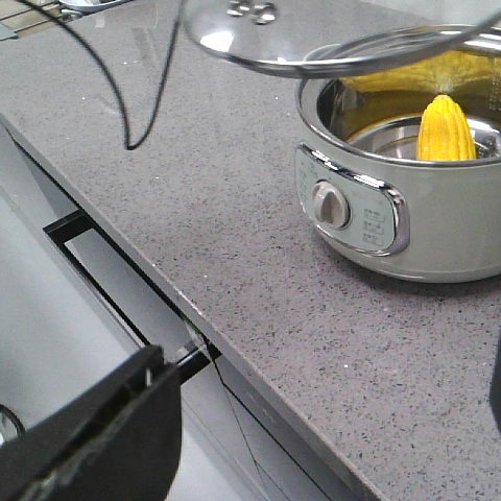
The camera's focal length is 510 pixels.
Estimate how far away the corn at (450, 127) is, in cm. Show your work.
Real size ~ 4.3 cm
Endpoints: (420, 127), (469, 127)
Size in the image = 469 - 420 = 49 px
Depth = focal length * real size / size in the image = 510 * 4.3 / 49 = 44.8 cm
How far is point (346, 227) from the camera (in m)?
0.399
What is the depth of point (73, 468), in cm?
7.3
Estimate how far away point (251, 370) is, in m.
0.401
